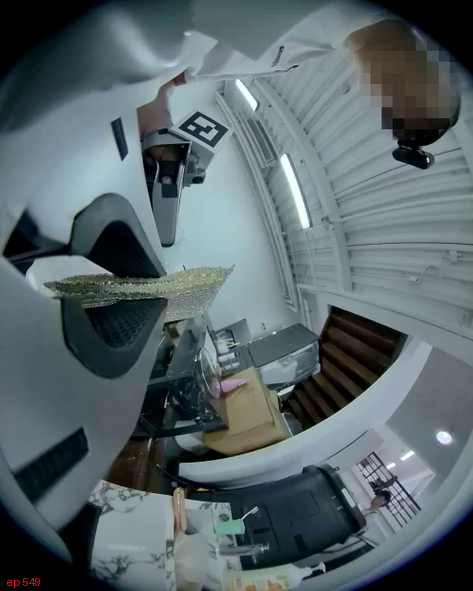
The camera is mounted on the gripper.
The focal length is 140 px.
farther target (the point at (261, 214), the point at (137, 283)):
The point at (261, 214)
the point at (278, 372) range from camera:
1.4m
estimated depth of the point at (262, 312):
3.4m
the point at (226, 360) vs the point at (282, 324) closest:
The point at (226, 360)
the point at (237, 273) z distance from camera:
3.1m
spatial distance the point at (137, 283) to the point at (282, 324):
3.8m
